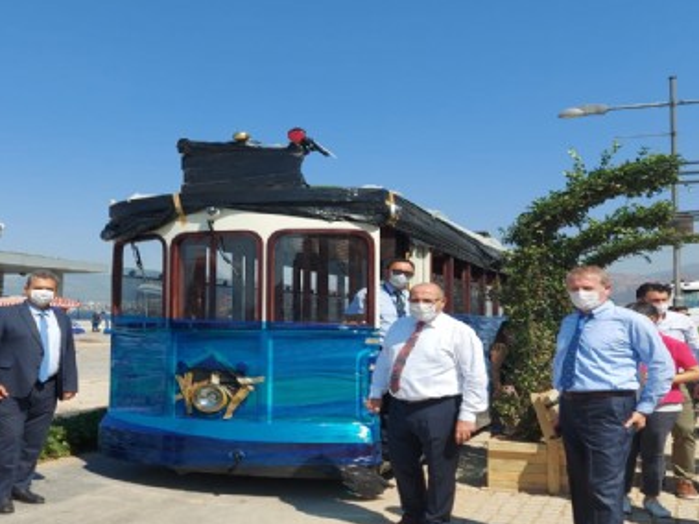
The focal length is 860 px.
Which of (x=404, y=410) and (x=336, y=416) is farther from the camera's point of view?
(x=336, y=416)

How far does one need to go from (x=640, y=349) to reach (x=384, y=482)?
102 inches

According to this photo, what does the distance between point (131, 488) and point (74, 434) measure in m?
2.20

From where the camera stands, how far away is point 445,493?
5824 mm

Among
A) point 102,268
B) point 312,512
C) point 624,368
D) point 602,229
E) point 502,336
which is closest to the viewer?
point 624,368

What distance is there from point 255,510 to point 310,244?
225 cm

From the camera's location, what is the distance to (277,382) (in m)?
7.11

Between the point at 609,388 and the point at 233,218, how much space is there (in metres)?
3.52

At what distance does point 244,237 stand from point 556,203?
10.8ft

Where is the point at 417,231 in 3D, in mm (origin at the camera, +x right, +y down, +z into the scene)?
(616, -277, 8016)

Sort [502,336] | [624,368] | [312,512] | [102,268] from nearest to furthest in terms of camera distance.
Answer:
[624,368] < [312,512] < [502,336] < [102,268]

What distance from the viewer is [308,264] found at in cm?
727

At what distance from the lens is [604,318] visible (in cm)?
549

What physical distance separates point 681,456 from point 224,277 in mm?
4225

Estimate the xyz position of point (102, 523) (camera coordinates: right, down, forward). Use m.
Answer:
(-1.84, 1.95, 6.19)

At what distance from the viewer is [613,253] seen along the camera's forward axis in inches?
468

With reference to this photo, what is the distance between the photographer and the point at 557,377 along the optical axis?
18.2 ft

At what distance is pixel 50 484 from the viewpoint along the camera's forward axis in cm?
759

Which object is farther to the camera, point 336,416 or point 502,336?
point 502,336

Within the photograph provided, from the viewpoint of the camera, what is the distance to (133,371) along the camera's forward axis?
25.3 feet

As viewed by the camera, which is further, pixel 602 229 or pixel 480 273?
pixel 480 273

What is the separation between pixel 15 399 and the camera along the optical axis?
21.3ft

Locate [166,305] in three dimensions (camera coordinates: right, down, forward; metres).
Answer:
(-1.63, 0.39, 7.54)
